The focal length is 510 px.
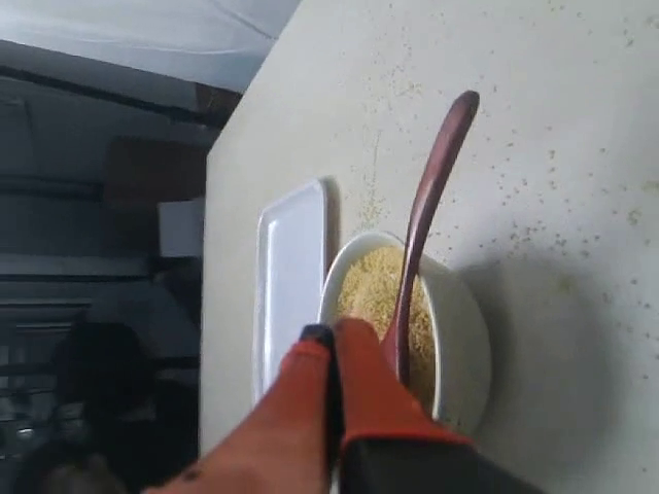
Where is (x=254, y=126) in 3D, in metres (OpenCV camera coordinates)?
(-0.103, -0.140, 0.716)

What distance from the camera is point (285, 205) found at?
0.540 metres

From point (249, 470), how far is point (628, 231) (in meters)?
0.183

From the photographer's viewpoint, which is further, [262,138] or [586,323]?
[262,138]

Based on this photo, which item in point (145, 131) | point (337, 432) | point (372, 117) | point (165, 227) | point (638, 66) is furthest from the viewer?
point (145, 131)

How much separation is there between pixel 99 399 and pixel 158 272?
1.703 feet

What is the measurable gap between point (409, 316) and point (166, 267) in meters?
1.714

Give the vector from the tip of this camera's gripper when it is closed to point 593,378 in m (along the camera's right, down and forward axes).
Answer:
(0.103, 0.027, 0.082)

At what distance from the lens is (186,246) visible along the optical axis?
5.275ft

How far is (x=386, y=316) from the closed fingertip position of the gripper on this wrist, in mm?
143

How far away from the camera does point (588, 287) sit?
208mm

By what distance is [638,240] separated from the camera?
191 millimetres

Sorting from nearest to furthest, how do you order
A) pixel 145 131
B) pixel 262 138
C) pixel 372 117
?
pixel 372 117 < pixel 262 138 < pixel 145 131

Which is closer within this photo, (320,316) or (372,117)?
(320,316)

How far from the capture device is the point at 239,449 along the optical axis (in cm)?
6.9

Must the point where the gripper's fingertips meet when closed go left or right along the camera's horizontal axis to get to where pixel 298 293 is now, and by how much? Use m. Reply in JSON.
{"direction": "left", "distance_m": 0.031}

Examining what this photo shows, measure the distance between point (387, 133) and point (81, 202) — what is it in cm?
224.8

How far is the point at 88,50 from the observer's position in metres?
0.859

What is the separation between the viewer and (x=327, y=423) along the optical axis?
87 mm

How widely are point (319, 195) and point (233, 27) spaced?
1.565 ft

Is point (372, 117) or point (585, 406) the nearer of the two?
point (585, 406)

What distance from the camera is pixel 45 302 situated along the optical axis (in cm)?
290.5

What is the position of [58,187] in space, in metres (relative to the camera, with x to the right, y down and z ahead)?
(-1.157, -0.162, 2.195)

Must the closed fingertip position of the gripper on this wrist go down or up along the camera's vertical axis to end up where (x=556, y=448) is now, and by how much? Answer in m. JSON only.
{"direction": "down", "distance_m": 0.060}

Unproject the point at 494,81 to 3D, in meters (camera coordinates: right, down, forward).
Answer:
(0.089, -0.077, 0.272)

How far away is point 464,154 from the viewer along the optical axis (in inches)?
11.35

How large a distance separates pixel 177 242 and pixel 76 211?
1058 millimetres
